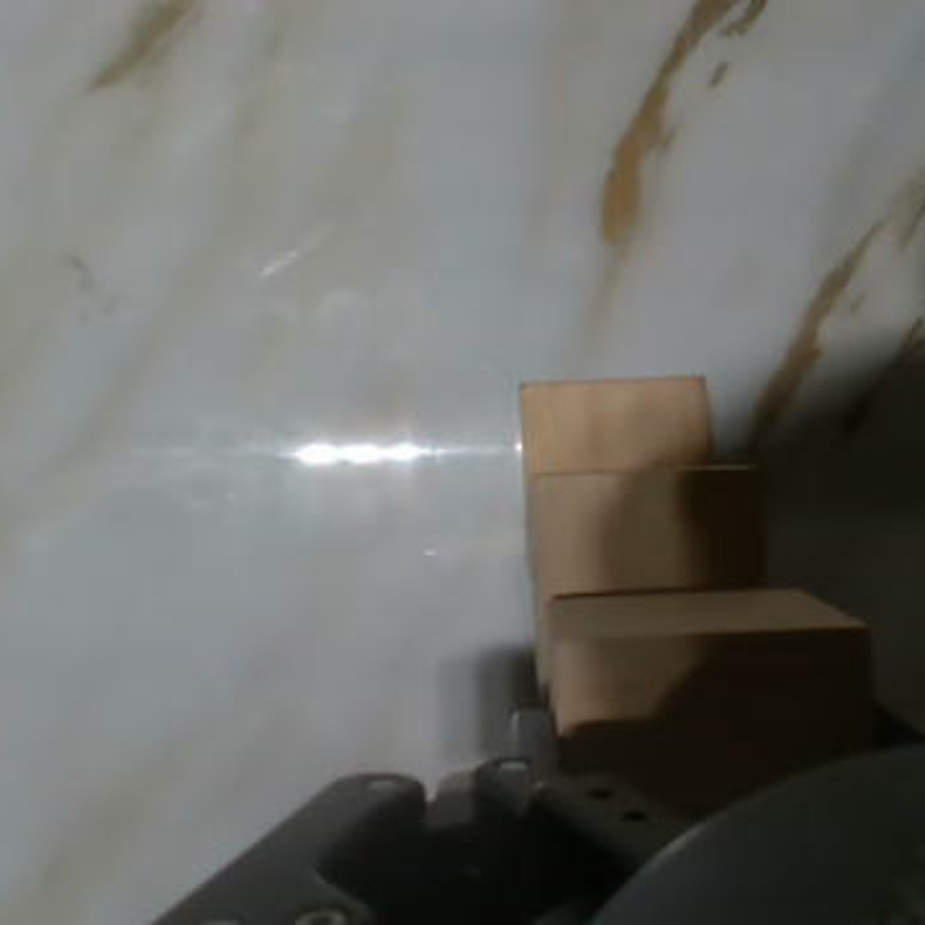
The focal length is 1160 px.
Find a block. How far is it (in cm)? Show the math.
Location: (620, 425)
Endpoints: (521, 432), (711, 423)
Span in the image = √((711 - 521)² + (432 - 423)²) = 190 px
Actual span ≈ 4.8 cm
Depth = focal length · actual span / span in the image = 1160 · 4.8 / 190 = 29.3 cm
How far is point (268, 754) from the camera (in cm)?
34.1
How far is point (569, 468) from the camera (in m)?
0.294
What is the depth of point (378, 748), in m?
0.341
